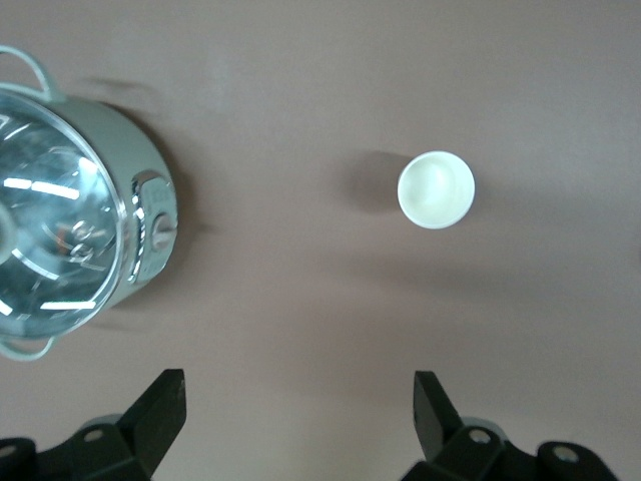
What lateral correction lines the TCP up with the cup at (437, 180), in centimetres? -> 14.6 centimetres right
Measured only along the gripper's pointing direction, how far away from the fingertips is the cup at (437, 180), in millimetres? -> 314 millimetres
